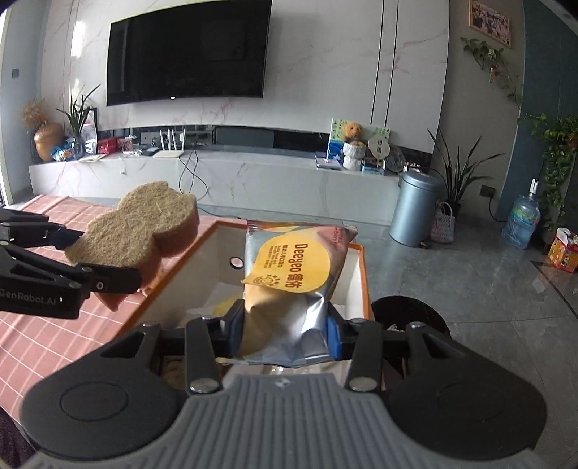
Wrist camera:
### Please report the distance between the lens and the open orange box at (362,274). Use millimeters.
about 321 mm

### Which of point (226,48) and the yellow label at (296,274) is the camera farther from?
point (226,48)

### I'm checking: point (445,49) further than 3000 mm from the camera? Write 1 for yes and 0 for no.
0

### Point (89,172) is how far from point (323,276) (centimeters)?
about 217.6 cm

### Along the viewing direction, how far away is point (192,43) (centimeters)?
about 129.2 cm

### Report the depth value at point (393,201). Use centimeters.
about 157.9 cm

